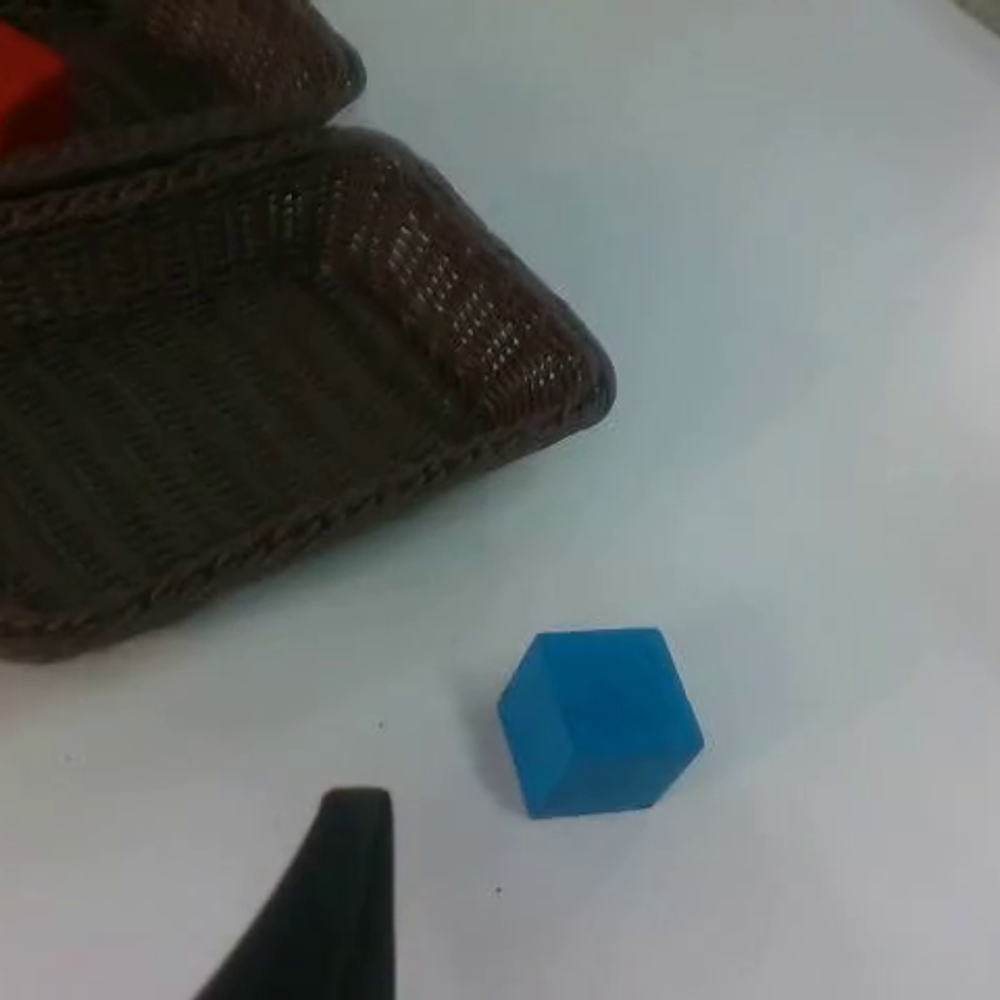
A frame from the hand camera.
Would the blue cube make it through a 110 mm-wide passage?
yes
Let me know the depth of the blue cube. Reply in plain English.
I'd estimate 428 mm.
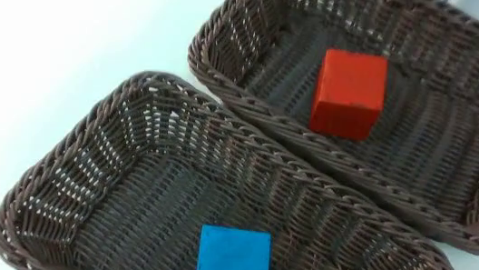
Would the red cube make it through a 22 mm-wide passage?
no
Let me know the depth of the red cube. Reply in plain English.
I'd estimate 433 mm.
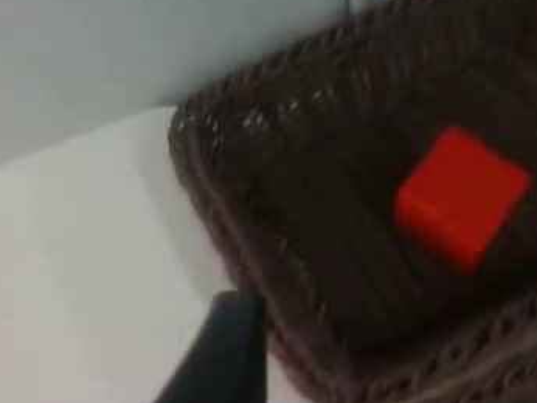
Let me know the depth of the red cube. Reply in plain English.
I'd estimate 471 mm.
